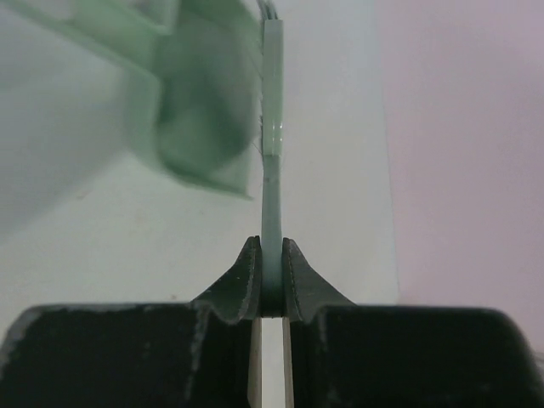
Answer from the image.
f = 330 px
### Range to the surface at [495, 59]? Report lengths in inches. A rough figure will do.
17 in, roughly.

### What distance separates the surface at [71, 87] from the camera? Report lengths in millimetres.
Roughly 178 mm from the viewpoint.

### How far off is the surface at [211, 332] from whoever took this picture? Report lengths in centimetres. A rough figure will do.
The depth is 3 cm.

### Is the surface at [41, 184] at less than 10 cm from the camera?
no

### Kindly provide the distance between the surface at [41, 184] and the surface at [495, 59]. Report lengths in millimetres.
It's about 516 mm.

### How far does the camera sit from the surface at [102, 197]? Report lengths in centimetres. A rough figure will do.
The depth is 20 cm.

